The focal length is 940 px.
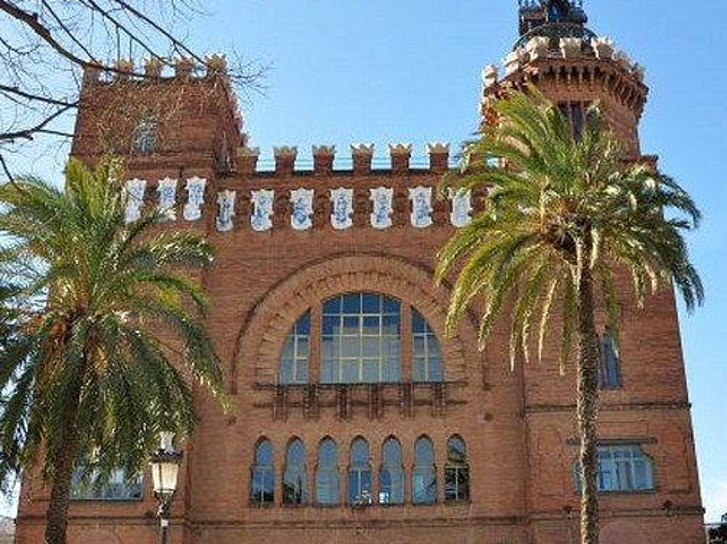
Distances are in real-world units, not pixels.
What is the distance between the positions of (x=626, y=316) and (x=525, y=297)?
396 inches

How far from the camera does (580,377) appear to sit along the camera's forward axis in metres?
18.2

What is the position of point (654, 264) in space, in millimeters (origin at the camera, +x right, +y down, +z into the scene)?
(5610, -136, 18231)

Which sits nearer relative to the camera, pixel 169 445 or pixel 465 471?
pixel 169 445

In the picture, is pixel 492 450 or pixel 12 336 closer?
pixel 12 336

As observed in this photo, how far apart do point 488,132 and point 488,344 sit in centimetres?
1047

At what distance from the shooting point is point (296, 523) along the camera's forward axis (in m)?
27.0

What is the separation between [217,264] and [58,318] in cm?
1280

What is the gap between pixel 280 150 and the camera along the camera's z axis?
3173cm

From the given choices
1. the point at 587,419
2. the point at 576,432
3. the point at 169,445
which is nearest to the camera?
the point at 169,445

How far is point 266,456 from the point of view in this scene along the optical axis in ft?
91.9

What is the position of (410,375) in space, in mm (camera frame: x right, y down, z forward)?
(1430, 3168, 28610)

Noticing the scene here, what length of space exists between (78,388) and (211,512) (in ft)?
38.5

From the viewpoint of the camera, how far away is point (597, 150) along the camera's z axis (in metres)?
19.7

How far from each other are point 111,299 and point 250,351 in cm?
1134

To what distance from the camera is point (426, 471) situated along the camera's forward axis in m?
27.6

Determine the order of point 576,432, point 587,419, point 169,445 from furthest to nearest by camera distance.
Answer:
point 576,432 → point 587,419 → point 169,445

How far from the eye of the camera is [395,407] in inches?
1109

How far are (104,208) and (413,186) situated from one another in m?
14.3

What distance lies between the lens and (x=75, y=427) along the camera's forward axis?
54.1ft

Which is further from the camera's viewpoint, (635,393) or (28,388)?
(635,393)

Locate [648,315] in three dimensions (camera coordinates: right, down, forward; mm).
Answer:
(8578, 1307, 28374)

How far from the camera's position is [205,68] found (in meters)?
6.52
